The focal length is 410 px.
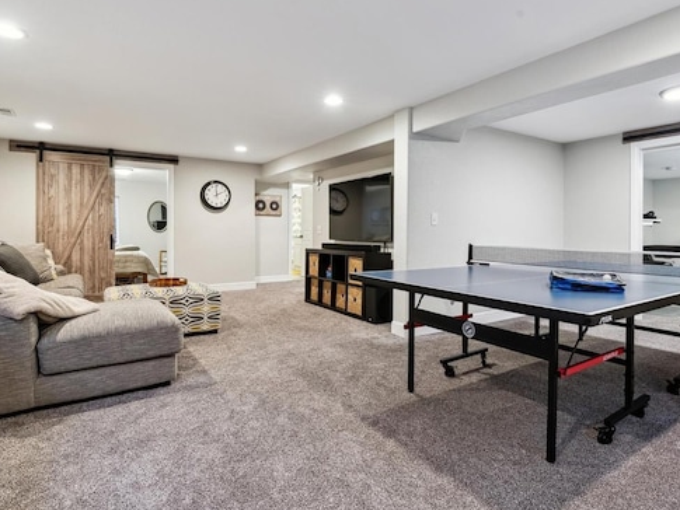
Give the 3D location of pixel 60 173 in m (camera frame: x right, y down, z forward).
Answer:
(-3.88, -1.15, 5.85)

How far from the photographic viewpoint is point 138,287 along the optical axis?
166 inches

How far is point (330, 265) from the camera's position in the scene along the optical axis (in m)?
5.53

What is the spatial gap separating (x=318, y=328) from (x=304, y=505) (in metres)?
2.81

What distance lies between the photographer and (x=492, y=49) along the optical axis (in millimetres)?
2641

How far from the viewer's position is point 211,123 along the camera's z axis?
4666mm

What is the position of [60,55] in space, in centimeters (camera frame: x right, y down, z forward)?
(-192, -138, 287)

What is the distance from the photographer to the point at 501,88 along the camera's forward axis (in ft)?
9.94

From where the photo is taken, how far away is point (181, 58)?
2887 mm

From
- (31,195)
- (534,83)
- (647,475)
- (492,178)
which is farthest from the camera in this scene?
(31,195)

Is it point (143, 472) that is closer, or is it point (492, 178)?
point (143, 472)

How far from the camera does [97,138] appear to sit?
538 centimetres

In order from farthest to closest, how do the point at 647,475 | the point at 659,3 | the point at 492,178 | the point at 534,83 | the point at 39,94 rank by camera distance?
the point at 492,178 → the point at 39,94 → the point at 534,83 → the point at 659,3 → the point at 647,475

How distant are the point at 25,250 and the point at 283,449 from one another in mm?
4479

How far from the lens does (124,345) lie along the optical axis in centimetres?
255

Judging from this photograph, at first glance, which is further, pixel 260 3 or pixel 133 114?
pixel 133 114

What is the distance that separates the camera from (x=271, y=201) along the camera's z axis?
8.25m

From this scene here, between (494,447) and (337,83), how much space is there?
2817mm

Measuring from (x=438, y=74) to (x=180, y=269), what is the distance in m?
5.16

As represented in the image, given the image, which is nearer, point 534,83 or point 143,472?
point 143,472

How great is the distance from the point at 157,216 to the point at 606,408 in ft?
33.4

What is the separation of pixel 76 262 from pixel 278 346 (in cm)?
401

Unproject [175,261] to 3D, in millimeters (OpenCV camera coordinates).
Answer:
(-2610, 92, 6669)
